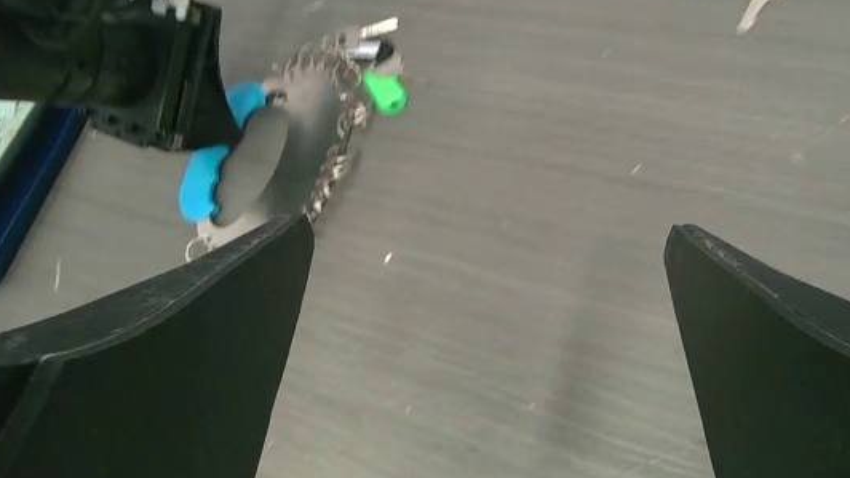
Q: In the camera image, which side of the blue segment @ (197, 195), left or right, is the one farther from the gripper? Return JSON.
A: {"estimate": "left"}
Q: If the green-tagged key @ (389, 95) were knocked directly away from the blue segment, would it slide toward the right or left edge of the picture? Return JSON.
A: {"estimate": "right"}
